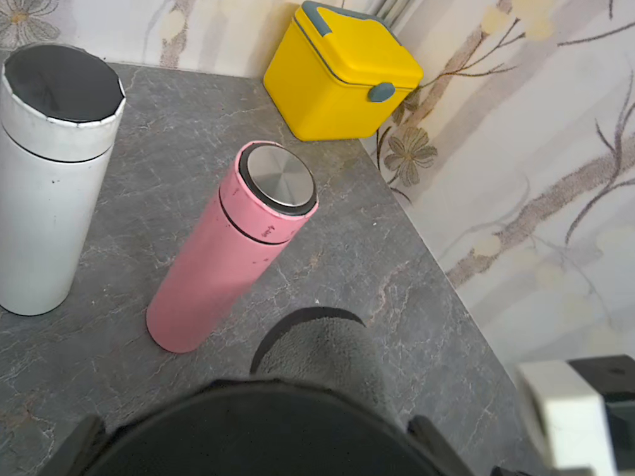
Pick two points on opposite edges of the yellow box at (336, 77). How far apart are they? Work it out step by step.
Actual size ≈ 23.3 cm
Edge pixels: (286, 31), (384, 121)
Size in pixels = sqrt((384 - 286)^2 + (121 - 31)^2) = 133 px
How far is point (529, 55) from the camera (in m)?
0.64
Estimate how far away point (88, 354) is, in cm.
36.9
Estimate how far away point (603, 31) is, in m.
0.57
